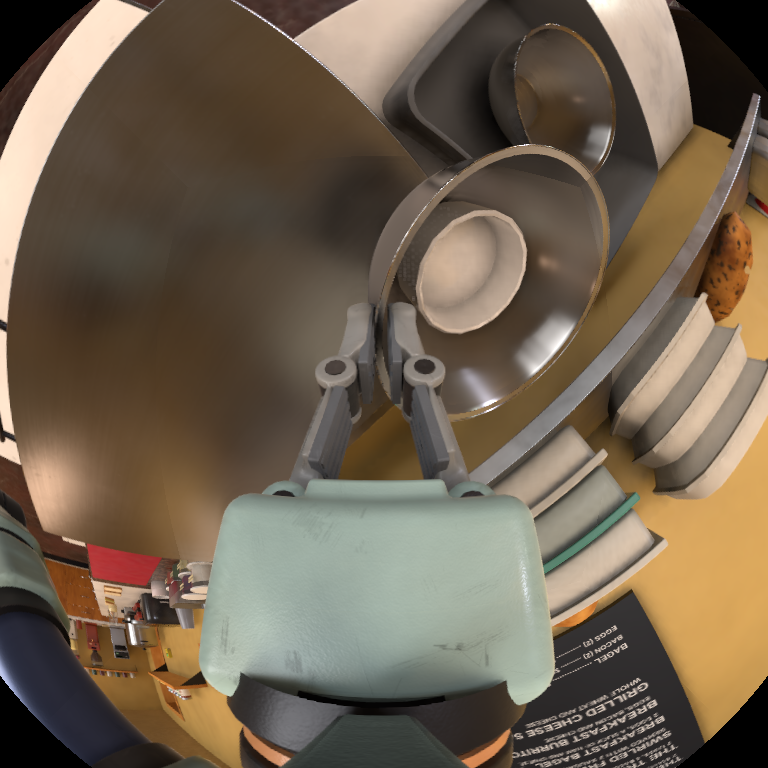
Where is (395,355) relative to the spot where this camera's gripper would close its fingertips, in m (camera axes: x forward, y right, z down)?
(-0.027, 0.005, 0.010)

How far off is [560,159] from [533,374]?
17.5 centimetres

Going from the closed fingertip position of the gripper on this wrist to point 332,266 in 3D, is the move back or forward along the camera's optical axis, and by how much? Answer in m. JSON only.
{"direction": "forward", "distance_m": 0.104}

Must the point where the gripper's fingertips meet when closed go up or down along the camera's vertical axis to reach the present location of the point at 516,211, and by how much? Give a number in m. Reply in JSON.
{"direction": "up", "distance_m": 0.115}

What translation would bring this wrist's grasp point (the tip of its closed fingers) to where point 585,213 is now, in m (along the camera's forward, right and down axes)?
(0.007, 0.139, -0.096)

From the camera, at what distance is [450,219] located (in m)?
0.15

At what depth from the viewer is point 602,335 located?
46.9 centimetres

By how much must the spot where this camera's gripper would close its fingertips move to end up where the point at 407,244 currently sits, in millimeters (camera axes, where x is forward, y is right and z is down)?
(-30, 10, -34)

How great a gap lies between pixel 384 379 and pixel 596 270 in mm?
187

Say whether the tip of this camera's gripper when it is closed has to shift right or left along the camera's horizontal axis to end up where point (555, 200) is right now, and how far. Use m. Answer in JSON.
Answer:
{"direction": "right", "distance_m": 0.123}

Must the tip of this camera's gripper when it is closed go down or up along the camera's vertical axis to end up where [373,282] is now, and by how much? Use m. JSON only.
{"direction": "up", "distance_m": 0.030}

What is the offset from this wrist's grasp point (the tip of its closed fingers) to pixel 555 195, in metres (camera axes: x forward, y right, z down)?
(0.012, 0.120, -0.110)

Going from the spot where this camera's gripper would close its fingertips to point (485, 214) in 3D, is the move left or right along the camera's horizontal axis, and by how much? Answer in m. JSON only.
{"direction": "right", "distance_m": 0.065}

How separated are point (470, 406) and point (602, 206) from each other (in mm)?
180

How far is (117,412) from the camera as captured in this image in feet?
0.74

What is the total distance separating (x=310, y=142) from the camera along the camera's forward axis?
15.7 centimetres

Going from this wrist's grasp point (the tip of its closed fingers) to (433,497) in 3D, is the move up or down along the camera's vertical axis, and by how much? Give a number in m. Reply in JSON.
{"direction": "down", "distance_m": 0.045}

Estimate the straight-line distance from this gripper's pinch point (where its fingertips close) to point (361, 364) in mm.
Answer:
32

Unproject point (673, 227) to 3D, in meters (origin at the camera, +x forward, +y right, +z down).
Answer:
(0.378, 0.709, -0.383)

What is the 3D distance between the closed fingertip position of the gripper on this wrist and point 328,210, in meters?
0.14
